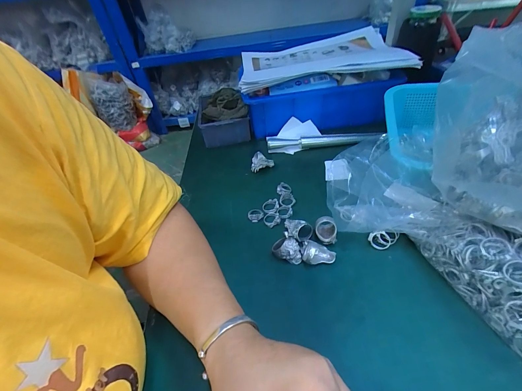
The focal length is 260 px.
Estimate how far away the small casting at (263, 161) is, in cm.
43.6
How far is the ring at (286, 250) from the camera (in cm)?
30.3
